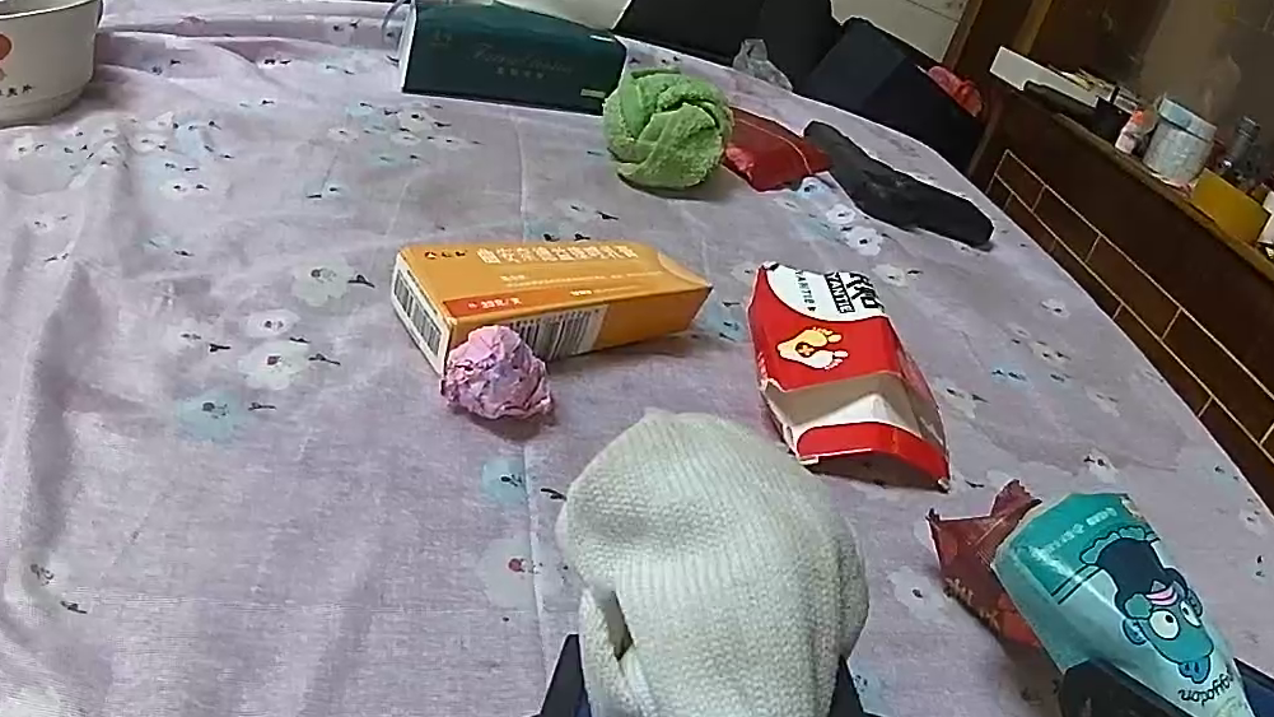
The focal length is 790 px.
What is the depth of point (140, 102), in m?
0.318
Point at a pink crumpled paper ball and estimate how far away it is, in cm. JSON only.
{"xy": [494, 371], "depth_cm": 20.9}
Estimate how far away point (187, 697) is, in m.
0.127
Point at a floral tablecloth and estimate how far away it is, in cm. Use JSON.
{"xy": [70, 437], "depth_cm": 15.8}
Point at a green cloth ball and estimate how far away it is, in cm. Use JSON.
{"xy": [666, 126], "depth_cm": 39.1}
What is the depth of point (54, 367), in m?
0.170
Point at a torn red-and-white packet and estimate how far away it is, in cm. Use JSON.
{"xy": [835, 371], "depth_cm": 26.7}
